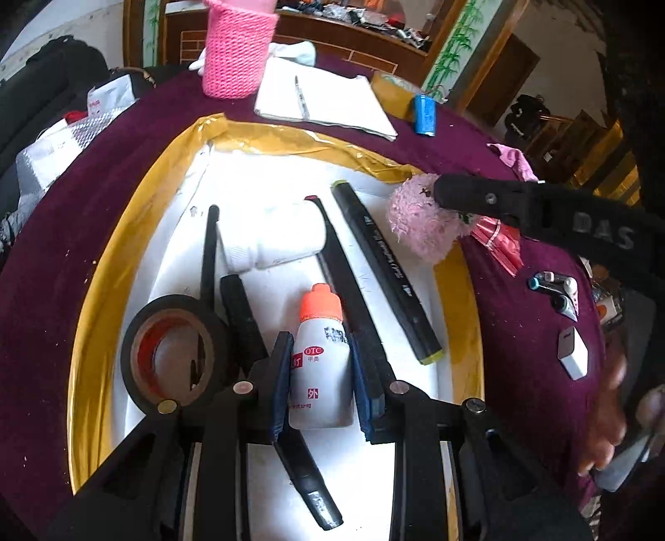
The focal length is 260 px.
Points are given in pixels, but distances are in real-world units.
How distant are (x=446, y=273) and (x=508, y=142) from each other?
346.2 centimetres

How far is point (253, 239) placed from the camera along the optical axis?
133 mm

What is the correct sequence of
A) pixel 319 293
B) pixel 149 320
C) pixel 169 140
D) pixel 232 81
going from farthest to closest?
pixel 232 81
pixel 169 140
pixel 319 293
pixel 149 320

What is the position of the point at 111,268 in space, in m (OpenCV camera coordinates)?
(-0.094, -0.002, 0.087)

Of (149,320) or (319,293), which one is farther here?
(319,293)

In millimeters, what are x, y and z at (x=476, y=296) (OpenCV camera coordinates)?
(138, 20, 196)

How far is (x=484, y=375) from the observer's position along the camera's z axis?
16.0cm

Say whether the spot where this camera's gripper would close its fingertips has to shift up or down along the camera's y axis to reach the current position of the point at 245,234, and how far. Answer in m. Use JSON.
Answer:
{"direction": "up", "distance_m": 0.056}

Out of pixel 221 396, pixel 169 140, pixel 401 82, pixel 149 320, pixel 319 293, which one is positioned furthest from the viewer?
pixel 401 82

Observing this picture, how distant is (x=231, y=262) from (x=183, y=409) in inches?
3.28

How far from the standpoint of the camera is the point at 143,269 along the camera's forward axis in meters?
0.115

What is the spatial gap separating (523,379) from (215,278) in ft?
0.878

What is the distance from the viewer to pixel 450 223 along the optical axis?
0.120 metres

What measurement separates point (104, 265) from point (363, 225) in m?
0.153

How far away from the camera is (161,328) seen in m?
0.108

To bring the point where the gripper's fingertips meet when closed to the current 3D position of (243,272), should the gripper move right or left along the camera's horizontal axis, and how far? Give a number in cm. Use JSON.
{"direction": "left", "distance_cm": 4.4}

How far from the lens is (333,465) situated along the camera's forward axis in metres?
0.105

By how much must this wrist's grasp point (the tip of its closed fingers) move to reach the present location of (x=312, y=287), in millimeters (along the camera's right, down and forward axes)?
(-4, -27, 9)

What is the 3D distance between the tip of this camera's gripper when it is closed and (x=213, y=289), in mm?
64

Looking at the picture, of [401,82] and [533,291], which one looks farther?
[401,82]

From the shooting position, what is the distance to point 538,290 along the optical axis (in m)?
0.232

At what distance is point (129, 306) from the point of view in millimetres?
102

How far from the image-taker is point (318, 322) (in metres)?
0.117

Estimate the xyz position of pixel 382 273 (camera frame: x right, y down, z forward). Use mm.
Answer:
(39, 0, 156)

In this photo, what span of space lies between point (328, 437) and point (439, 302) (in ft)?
0.354

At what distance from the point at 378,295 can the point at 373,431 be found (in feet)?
0.340

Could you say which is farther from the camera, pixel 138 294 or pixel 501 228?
pixel 501 228
